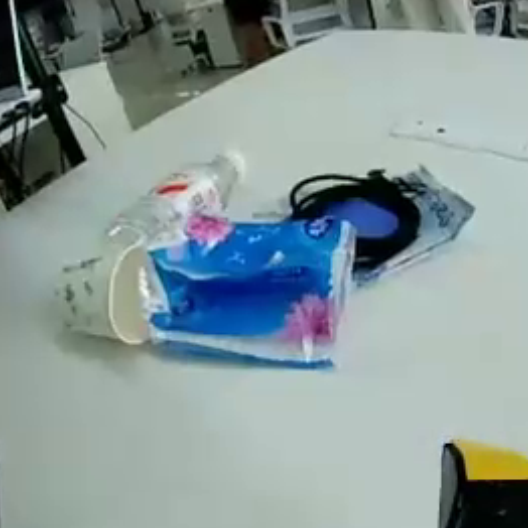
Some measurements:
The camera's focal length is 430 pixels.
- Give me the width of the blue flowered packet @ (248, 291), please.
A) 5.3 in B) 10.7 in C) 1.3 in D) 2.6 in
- A
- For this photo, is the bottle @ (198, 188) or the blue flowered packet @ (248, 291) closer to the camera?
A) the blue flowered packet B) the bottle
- A
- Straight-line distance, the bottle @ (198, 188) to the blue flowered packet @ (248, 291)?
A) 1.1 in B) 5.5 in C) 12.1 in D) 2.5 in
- B
